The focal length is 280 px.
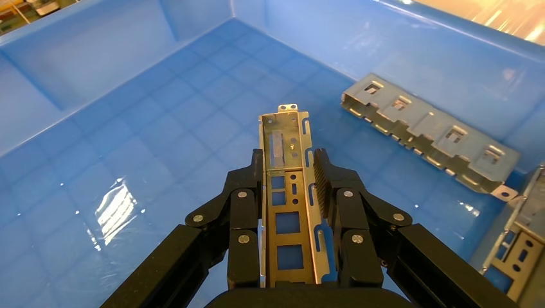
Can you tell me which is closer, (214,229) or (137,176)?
(214,229)

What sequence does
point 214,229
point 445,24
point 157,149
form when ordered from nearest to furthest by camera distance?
point 214,229 < point 445,24 < point 157,149

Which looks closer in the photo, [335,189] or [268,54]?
[335,189]

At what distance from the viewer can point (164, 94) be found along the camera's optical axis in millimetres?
254

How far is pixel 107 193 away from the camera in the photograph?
0.667 ft

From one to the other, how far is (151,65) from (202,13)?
0.244 ft

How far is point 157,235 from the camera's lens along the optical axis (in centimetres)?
18.3

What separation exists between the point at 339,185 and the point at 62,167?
0.22 meters

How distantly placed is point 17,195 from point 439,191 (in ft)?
0.99

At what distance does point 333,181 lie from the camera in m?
0.13

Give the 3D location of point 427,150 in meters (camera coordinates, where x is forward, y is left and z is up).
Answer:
(0.186, -0.103, 0.005)

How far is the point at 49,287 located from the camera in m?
0.17

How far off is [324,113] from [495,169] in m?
0.12

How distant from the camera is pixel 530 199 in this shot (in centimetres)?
16.2

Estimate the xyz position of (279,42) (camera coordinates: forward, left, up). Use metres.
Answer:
(0.280, -0.006, 0.115)

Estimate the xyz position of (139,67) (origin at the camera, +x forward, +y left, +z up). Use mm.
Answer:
(271, 130, 87)

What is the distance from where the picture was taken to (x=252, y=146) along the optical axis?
0.704 ft

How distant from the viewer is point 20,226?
0.20 meters

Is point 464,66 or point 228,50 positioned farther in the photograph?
point 228,50

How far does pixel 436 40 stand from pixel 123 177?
0.24 metres

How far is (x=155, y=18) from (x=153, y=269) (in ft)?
0.82

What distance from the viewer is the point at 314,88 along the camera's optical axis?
242 millimetres

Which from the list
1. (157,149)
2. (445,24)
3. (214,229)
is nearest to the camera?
(214,229)
